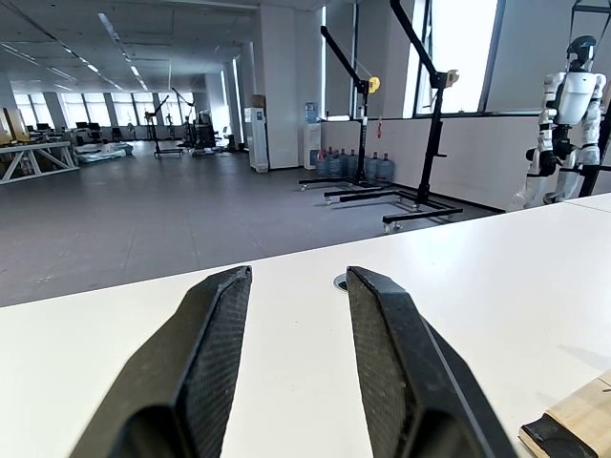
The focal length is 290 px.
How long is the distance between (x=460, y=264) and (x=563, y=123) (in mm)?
1907

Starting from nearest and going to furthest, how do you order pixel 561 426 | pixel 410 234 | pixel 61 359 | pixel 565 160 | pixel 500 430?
pixel 500 430
pixel 561 426
pixel 61 359
pixel 410 234
pixel 565 160

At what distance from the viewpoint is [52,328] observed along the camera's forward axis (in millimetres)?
311

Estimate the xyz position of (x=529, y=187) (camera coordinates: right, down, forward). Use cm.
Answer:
(140.6, -39.0, 182.5)

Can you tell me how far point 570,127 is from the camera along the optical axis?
1674 mm

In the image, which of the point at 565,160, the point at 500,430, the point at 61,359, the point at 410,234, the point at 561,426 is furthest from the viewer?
the point at 565,160

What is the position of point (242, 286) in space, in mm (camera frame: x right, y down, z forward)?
(-19, 12, 90)

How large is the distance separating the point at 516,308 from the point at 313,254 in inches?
10.73

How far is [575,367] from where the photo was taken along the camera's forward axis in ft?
0.839

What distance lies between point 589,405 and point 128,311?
436mm

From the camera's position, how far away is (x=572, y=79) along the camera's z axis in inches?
60.93

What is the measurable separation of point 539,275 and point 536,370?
0.207 metres

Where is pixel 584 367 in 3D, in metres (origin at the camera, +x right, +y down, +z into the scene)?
(0.248, 0.105, 0.254)

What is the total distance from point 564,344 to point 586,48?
2.057 m

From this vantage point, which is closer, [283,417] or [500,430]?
[500,430]

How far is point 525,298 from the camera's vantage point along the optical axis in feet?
1.162

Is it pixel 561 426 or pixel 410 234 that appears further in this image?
pixel 410 234

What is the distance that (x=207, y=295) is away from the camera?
0.073 metres

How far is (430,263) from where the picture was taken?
1.434 feet

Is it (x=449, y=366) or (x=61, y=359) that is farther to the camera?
(x=61, y=359)

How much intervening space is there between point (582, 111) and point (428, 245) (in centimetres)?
192.3

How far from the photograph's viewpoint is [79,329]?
0.311 metres

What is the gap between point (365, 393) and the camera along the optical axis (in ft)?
0.246
